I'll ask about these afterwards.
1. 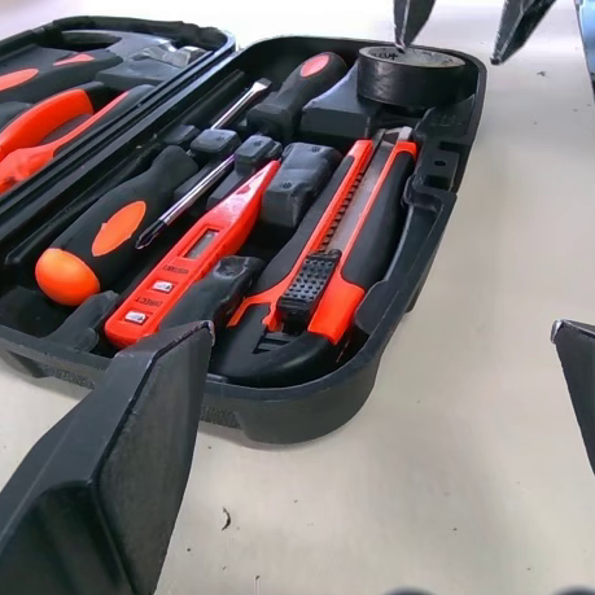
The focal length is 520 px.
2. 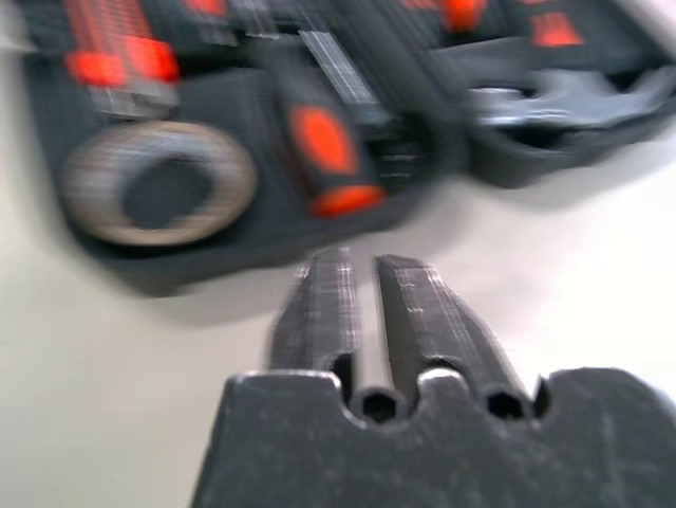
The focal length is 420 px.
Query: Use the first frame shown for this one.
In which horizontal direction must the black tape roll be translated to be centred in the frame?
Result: Left.
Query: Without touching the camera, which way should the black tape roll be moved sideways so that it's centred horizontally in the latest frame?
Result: Right.
